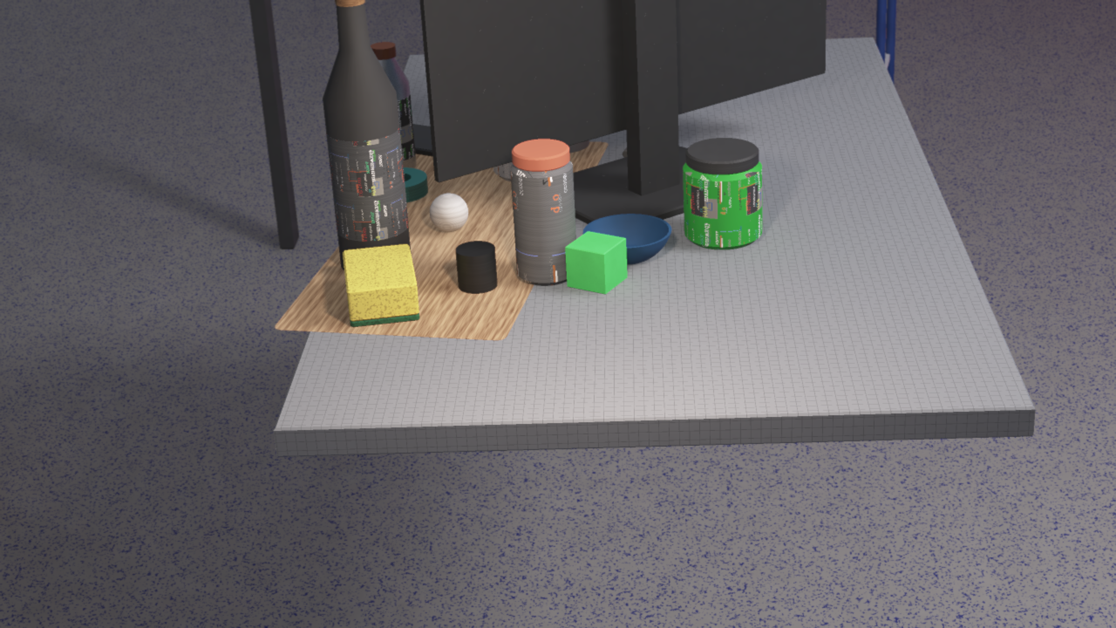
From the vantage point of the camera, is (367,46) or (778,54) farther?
(778,54)

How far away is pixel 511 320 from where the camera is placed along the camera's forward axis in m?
1.780

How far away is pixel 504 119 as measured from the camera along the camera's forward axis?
1.927m

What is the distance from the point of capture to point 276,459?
3096 millimetres

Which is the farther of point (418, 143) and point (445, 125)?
point (418, 143)

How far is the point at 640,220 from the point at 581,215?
0.301 ft

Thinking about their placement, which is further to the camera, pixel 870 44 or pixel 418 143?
pixel 870 44

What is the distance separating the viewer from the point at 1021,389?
1599 mm

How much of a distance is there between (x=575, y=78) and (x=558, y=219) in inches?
8.58

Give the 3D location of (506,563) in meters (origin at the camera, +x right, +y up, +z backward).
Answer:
(-0.080, -0.383, -2.764)

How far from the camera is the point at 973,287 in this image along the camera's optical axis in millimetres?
1798

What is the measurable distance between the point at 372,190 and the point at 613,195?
31.5 cm

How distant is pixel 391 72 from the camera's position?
2.127 metres

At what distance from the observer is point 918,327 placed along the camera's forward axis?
1722 millimetres

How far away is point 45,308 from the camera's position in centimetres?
371.9

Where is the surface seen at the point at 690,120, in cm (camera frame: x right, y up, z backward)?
(16.9, 24.6, -229.3)

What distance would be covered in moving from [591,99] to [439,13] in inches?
8.96
